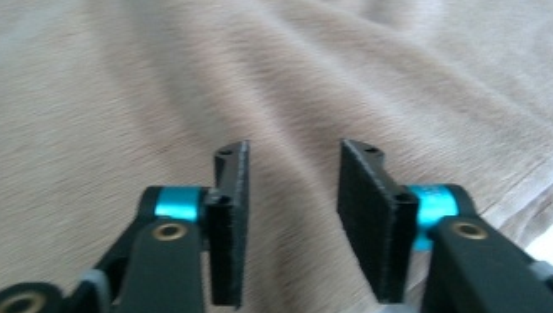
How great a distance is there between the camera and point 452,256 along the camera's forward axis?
64 mm

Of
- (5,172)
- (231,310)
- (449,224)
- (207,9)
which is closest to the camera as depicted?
(449,224)

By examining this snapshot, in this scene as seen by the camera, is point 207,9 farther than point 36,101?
Yes

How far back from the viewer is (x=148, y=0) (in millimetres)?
220

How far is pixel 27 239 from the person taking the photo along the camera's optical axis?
0.147 meters

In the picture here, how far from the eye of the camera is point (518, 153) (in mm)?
179

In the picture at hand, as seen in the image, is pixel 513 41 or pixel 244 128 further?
pixel 513 41

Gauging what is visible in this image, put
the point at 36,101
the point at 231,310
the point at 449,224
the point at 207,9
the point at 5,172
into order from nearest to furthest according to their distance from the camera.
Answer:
the point at 449,224, the point at 231,310, the point at 5,172, the point at 36,101, the point at 207,9

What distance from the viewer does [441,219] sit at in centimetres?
7.4

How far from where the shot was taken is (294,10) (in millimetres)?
225

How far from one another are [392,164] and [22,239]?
165mm

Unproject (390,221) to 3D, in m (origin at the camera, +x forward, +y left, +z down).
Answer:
(0.076, -0.023, 0.013)

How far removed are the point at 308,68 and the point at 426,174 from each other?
0.262ft

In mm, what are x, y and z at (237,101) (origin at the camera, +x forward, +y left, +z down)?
(186, 20, -28)

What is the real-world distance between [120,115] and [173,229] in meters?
0.133

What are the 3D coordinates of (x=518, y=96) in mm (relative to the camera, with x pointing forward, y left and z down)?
(199, -128, -32)

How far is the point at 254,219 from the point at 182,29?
12.1 cm

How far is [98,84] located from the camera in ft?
0.634

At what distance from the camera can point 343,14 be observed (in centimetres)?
22.5

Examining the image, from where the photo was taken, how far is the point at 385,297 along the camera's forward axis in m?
0.081

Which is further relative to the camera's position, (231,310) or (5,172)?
(5,172)

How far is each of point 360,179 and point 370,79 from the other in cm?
12.1

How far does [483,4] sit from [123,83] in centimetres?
22.6
